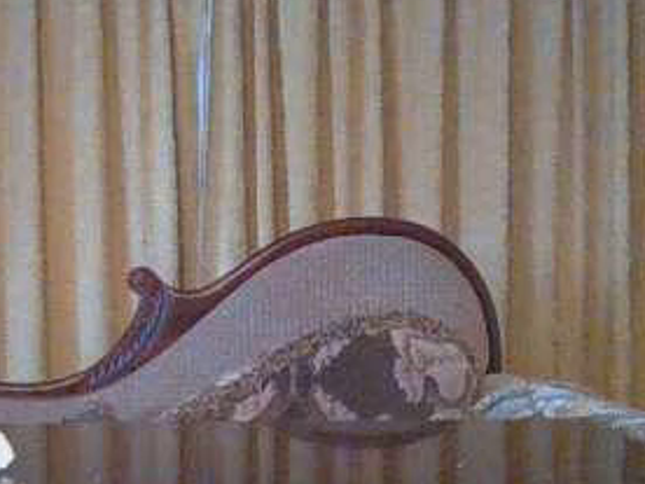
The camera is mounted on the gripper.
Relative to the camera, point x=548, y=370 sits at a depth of 2.8 meters.
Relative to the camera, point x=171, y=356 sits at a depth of 2.1 meters.
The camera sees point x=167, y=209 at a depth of 2.6 meters.
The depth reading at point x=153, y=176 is 2.6 meters.
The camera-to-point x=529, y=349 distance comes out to 2.8 meters.
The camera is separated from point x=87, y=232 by 2.6 meters.
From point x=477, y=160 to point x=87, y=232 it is 1.1 meters.
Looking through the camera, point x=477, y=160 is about 2.7 meters away.
